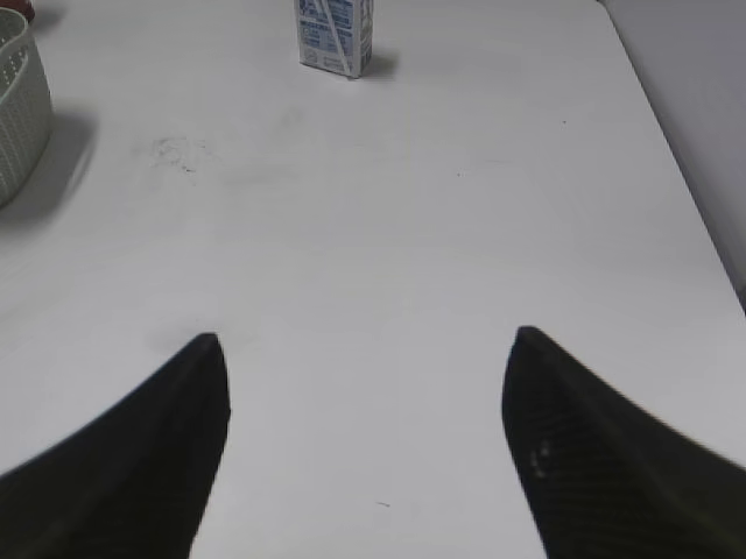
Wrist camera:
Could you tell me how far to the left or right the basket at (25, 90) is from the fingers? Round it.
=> Left by 0.25m
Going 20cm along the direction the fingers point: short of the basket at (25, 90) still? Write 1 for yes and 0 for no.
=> 1
